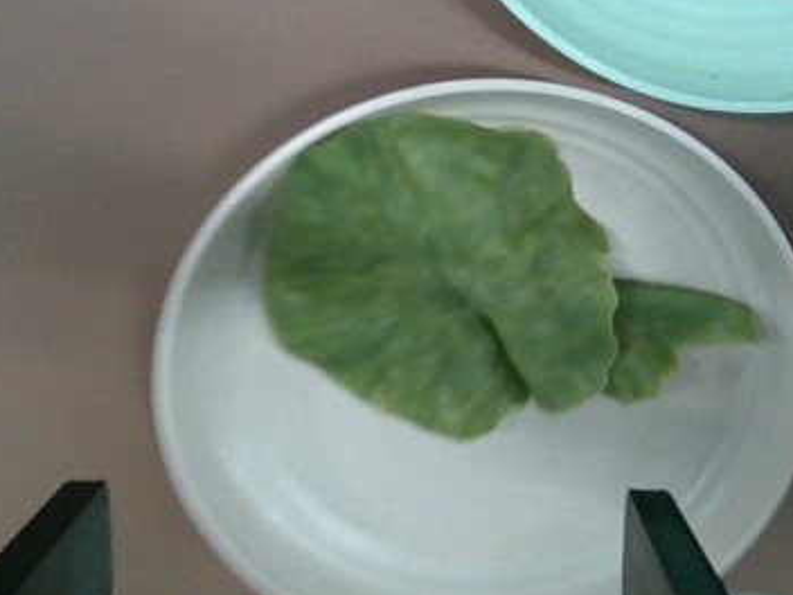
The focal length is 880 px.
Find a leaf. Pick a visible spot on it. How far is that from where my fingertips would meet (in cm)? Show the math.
Where the fingertips would meet: pixel (369, 531), depth ≈ 16.4 cm
Leaf: pixel (433, 271), depth ≈ 25.8 cm
Ahead = object depth - fingertip depth = 25.8 - 16.4 = 9.4 cm
Right of the fingertips ≈ 1.3 cm
Down from the fingertips ≈ -4.2 cm
Total distance = sqrt(ahead^2 + right^2 + down^2) = sqrt(9.4^2 + 1.3^2 + (-4.2)^2) = 10.4 cm
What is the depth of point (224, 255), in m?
0.253
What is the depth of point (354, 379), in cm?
27.3
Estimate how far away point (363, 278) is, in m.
0.261
